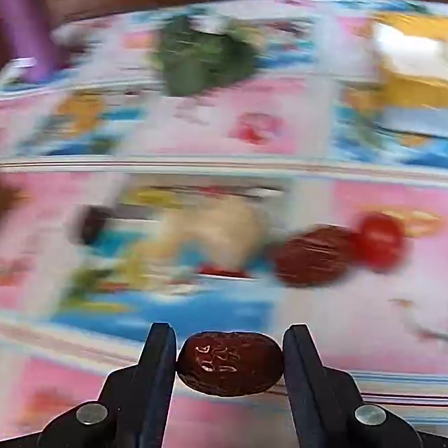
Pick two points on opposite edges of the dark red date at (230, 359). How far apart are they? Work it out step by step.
Real span ≈ 2.1 cm
Edge pixels: (230, 331), (230, 397)
Span in the image = 397 - 331 = 66 px
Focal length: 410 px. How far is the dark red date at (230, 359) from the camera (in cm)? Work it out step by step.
Depth = focal length · real span / span in the image = 410 · 2.1 / 66 = 13.0 cm
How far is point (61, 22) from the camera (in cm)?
129.5
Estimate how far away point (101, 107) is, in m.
0.39
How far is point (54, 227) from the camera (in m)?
0.27
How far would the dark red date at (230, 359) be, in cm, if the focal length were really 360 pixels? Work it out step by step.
Depth = focal length · real span / span in the image = 360 · 2.1 / 66 = 11.5 cm
